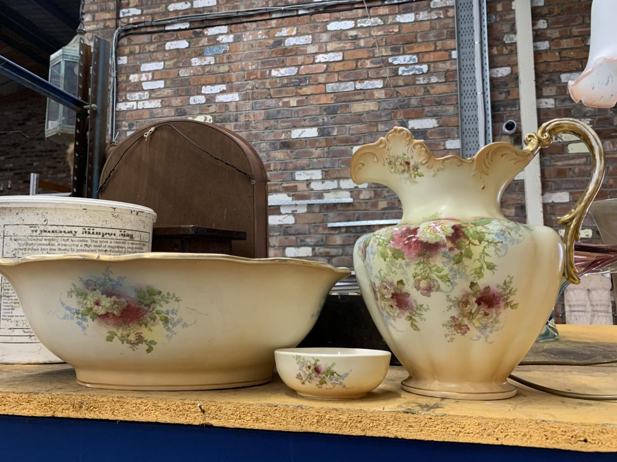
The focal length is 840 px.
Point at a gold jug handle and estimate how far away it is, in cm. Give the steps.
Location: (591, 187)
Endpoints: (567, 119), (580, 281)
Apparent size = √((580 − 567)² + (281 − 119)²) = 163 px
Actual size ≈ 18.0 cm
Distance from the camera = focal length × actual size / apparent size = 840 × 18.0 / 163 = 92.8 cm
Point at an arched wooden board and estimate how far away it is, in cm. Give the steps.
Location: (193, 180)
Endpoints: (114, 149), (266, 209)
Apparent size = √((266 − 114)² + (209 − 149)²) = 163 px
Actual size ≈ 28.8 cm
Distance from the camera = focal length × actual size / apparent size = 840 × 28.8 / 163 = 148.4 cm
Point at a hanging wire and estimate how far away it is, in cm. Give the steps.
Location: (187, 139)
Endpoints: (123, 154), (254, 177)
Apparent size = √((254 − 123)² + (177 − 154)²) = 133 px
Actual size ≈ 24.5 cm
Distance from the camera = focal length × actual size / apparent size = 840 × 24.5 / 133 = 154.7 cm
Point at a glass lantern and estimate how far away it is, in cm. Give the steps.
Location: (67, 83)
Endpoints: (57, 142), (76, 35)
Apparent size = √((76 − 57)² + (142 − 35)²) = 109 px
Actual size ≈ 38.8 cm
Distance from the camera = focal length × actual size / apparent size = 840 × 38.8 / 109 = 299.0 cm
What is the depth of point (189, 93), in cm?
310.9
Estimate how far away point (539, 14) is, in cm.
283.0
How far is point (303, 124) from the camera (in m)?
2.987
